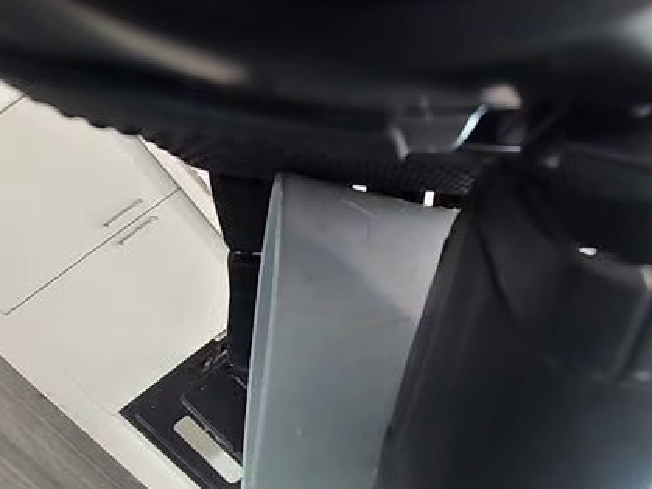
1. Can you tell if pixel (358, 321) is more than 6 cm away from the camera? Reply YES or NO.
YES
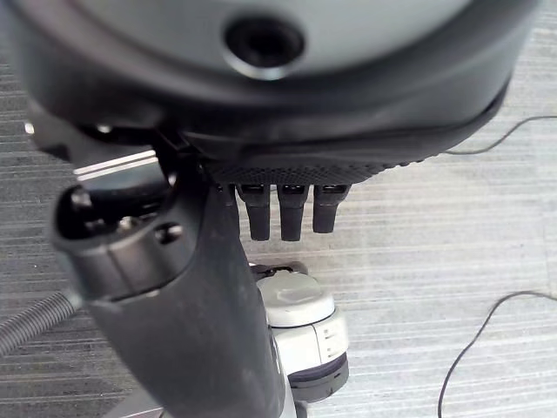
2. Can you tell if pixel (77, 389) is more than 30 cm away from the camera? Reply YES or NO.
YES
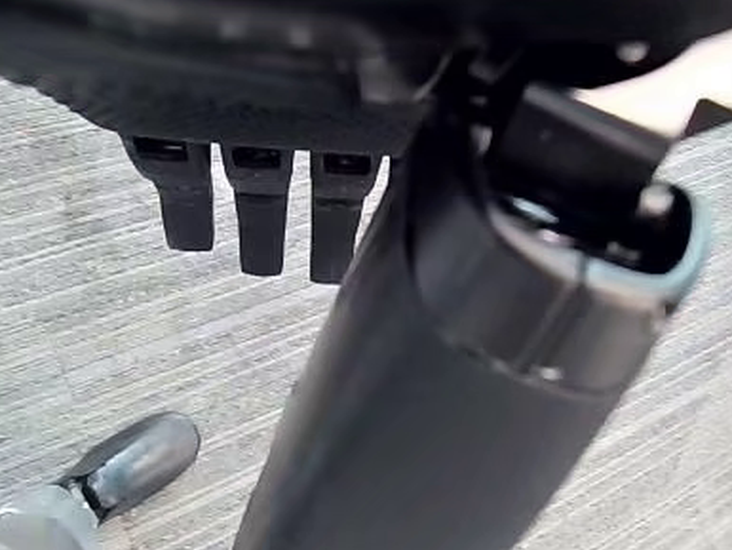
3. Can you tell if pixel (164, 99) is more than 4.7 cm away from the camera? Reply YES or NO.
YES
